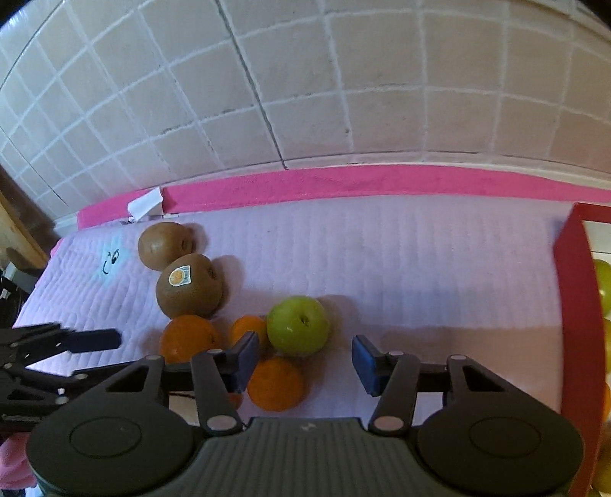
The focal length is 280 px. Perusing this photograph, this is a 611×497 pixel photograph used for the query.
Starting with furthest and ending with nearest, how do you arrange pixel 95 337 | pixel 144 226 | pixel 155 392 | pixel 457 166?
pixel 144 226
pixel 457 166
pixel 95 337
pixel 155 392

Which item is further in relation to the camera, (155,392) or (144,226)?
(144,226)

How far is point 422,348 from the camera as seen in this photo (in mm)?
198

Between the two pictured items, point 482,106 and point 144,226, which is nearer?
point 482,106

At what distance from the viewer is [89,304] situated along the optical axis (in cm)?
28.5

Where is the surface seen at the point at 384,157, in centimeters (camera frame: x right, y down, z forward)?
(8.2, -11.8, 27.5)

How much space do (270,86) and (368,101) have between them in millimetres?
91

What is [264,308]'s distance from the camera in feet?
0.808

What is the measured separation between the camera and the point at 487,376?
0.070m

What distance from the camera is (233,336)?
213 mm

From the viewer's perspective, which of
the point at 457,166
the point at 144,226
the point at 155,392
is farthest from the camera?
the point at 144,226

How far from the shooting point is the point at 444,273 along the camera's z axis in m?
0.218

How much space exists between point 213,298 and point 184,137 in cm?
18.8

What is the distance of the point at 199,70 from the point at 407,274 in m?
0.267

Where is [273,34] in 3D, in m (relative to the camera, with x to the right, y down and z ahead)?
(-0.027, -0.195, 0.175)

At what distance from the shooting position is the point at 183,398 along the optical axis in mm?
205

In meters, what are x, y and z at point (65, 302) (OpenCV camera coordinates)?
(-0.331, 0.044, 0.284)

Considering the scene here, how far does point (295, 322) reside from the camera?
197 millimetres

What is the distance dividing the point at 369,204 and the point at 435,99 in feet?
0.404

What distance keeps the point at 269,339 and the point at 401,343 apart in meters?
0.101

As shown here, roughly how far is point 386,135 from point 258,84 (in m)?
0.134

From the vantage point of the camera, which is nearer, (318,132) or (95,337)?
(95,337)

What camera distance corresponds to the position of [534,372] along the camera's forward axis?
0.160 metres
